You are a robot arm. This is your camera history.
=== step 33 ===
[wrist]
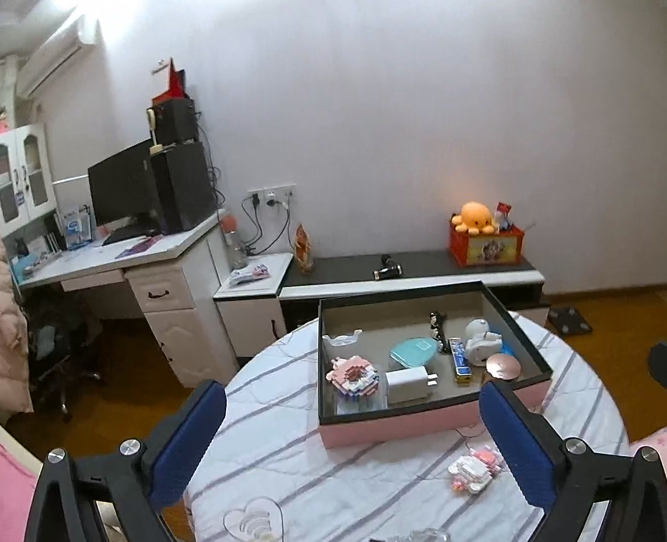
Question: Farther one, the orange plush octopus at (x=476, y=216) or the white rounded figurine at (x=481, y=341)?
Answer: The orange plush octopus.

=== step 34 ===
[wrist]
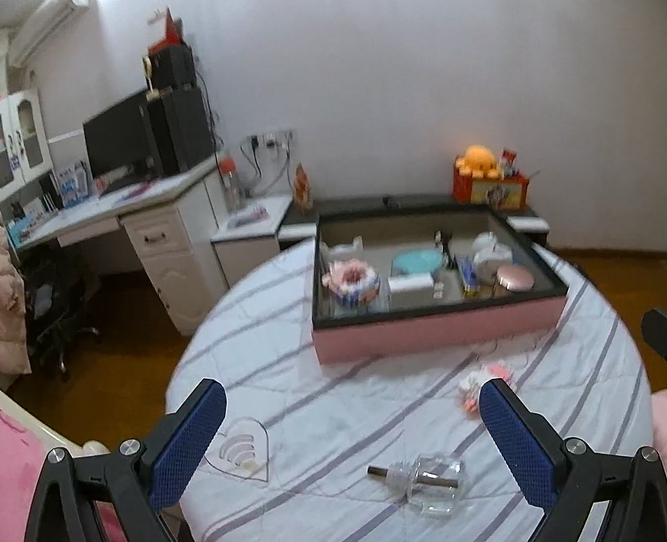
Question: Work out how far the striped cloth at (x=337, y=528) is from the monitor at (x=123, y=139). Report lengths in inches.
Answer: 68.1 inches.

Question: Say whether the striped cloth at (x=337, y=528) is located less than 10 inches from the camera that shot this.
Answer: Yep.

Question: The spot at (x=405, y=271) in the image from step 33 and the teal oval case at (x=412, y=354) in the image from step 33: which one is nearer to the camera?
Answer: The teal oval case at (x=412, y=354) in the image from step 33.

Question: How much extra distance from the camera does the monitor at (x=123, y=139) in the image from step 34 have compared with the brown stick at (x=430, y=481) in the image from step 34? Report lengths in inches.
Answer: 40.1 inches.

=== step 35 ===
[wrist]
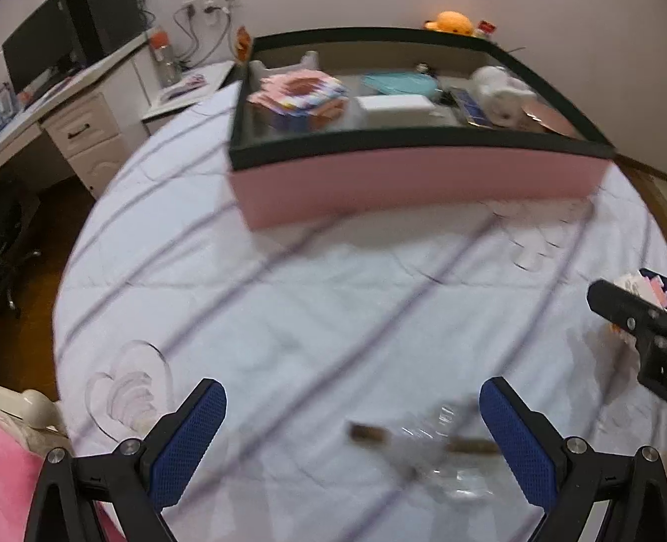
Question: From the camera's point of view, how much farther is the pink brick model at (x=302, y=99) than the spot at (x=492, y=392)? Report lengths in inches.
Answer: 2.6 inches.

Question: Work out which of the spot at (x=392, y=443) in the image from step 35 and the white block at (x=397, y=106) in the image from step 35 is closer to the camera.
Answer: The spot at (x=392, y=443) in the image from step 35.

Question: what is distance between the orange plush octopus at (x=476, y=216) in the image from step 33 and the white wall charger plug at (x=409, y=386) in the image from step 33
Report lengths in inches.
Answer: 43.6 inches.

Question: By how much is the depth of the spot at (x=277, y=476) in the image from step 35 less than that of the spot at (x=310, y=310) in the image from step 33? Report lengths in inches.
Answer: 46.6 inches.

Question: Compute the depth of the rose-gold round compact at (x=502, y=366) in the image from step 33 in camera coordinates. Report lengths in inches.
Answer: 12.3 inches.

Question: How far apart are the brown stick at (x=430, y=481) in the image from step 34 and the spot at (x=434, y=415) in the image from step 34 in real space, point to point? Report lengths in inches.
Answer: 2.6 inches.

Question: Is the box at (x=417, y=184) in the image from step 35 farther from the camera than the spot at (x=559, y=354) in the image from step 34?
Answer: Nope.

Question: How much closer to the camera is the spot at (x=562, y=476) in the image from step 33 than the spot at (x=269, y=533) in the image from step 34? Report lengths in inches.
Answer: 4.5 inches.

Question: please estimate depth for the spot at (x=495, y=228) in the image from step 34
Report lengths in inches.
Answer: 17.2 inches.

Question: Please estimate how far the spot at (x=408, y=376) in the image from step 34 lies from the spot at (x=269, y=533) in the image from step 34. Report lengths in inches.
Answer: 7.5 inches.

